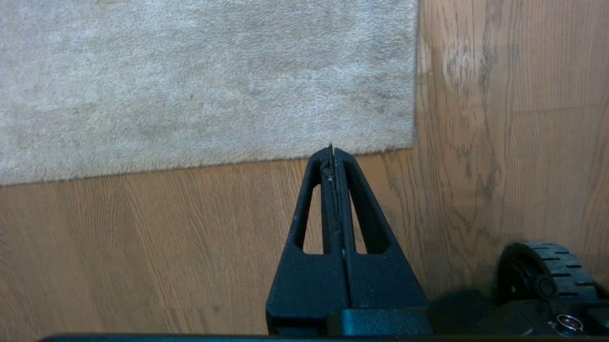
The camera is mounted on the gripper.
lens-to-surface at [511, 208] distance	517 mm.
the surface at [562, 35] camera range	437 mm.
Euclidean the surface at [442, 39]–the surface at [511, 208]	307 mm.
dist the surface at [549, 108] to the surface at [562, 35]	104 mm.
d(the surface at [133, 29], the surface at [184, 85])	108 mm.
